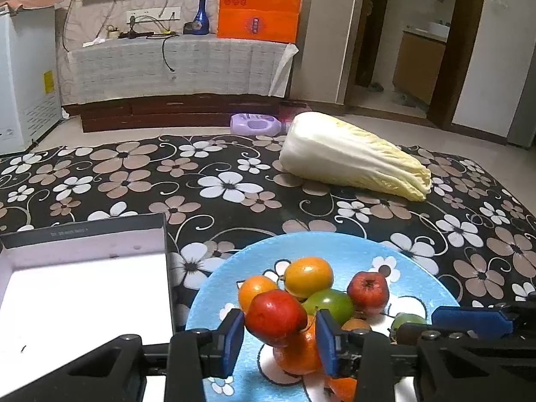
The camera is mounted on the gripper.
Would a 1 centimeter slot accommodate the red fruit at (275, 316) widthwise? no
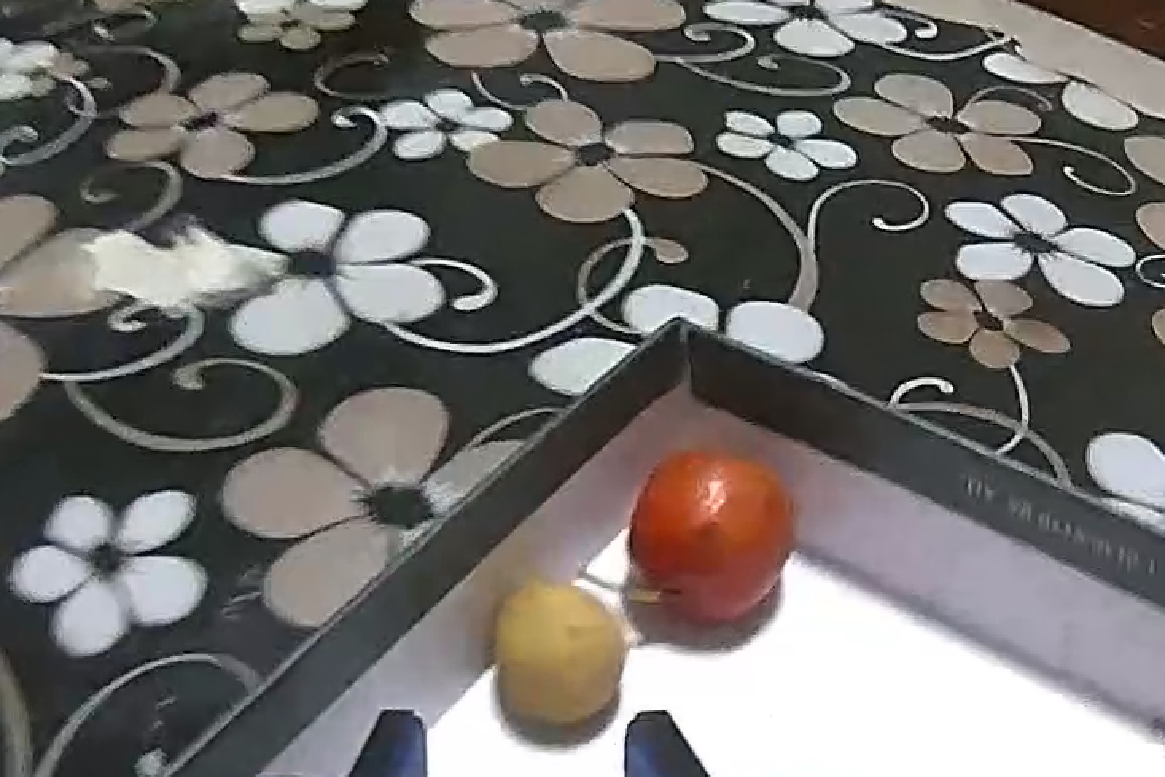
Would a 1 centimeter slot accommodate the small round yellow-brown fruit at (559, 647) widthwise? no
